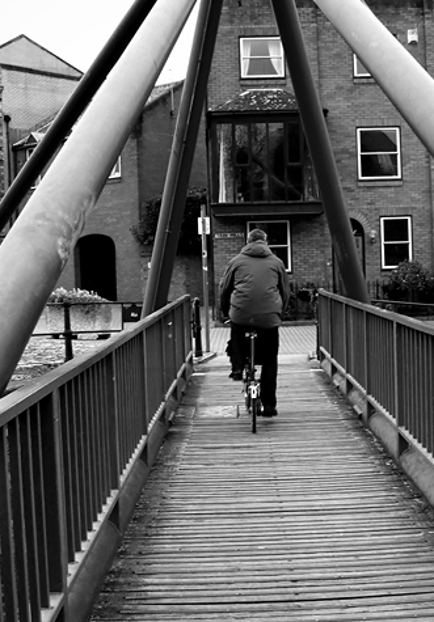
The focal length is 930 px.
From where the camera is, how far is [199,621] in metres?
4.45

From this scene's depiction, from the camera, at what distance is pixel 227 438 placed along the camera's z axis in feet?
28.7

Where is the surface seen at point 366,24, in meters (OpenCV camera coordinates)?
(1.15, -2.20, 7.10)

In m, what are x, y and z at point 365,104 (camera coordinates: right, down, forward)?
(5.05, -7.05, 31.49)

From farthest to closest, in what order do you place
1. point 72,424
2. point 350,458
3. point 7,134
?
point 7,134, point 350,458, point 72,424

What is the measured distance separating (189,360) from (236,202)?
1848 cm

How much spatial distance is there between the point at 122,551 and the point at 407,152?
28.0 meters

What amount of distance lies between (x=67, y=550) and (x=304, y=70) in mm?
8088

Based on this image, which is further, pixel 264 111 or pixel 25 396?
pixel 264 111

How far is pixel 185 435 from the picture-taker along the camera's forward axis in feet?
29.2

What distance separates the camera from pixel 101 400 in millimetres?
5203

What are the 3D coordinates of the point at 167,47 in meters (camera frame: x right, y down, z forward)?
(-0.39, -2.05, 7.25)

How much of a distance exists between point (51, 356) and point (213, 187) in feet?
42.3

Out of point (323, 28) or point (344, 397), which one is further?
point (323, 28)

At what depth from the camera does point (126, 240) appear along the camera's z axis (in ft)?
117

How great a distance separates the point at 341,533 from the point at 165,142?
3149 cm

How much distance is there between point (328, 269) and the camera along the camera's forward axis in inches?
1213

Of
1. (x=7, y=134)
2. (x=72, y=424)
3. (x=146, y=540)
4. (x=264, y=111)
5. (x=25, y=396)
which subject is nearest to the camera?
(x=25, y=396)

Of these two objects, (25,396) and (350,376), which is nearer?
(25,396)

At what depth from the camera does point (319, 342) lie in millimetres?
14476

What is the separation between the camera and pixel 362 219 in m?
31.4

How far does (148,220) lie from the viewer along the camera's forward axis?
3427 cm

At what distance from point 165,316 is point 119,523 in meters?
4.17
